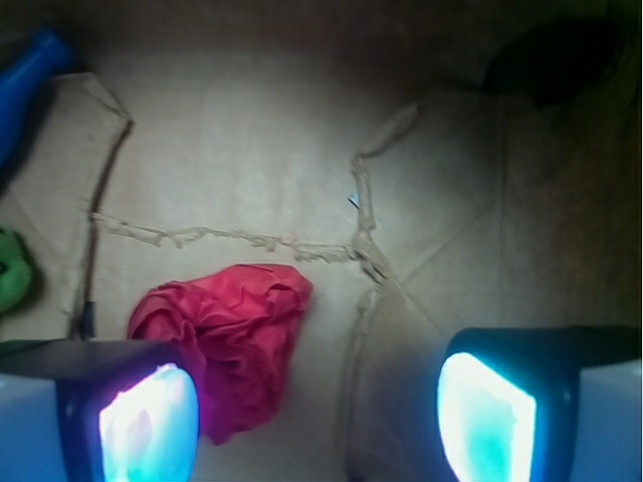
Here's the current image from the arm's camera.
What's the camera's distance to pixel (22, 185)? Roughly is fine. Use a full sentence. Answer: The image puts pixel (22, 185) at a depth of 122 millimeters.
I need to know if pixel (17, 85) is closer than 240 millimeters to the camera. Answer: yes
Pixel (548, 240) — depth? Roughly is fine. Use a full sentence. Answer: The distance between the lens and pixel (548, 240) is 107 millimeters.
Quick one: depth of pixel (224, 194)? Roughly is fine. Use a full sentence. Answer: Judging by eye, pixel (224, 194) is 125 millimeters from the camera.
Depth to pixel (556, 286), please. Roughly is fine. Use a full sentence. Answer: The camera's distance to pixel (556, 286) comes out to 106 millimeters.
